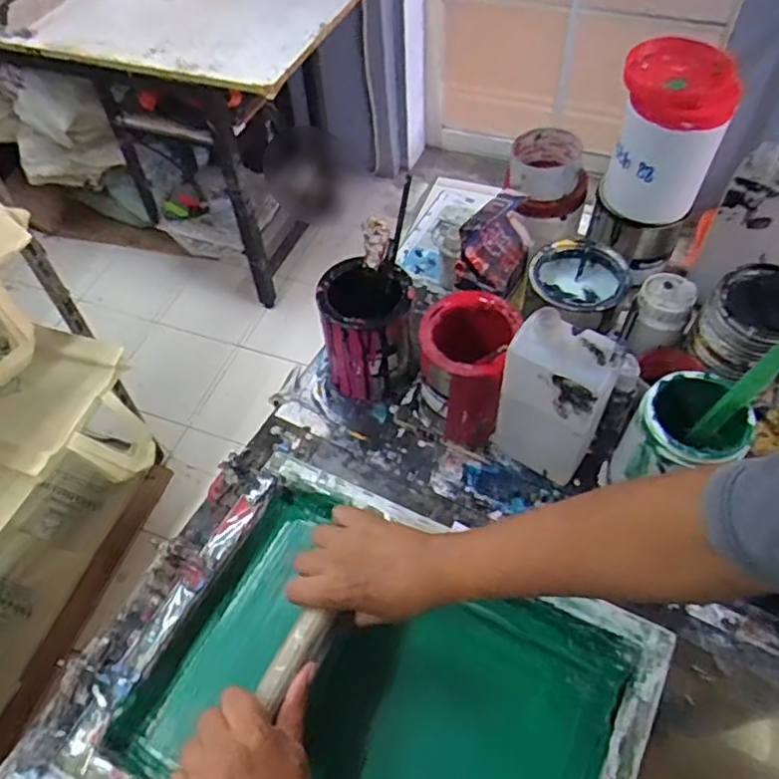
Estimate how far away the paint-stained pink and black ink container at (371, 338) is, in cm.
78.3
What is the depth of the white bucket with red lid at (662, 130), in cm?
69.9
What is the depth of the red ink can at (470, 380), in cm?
73.5
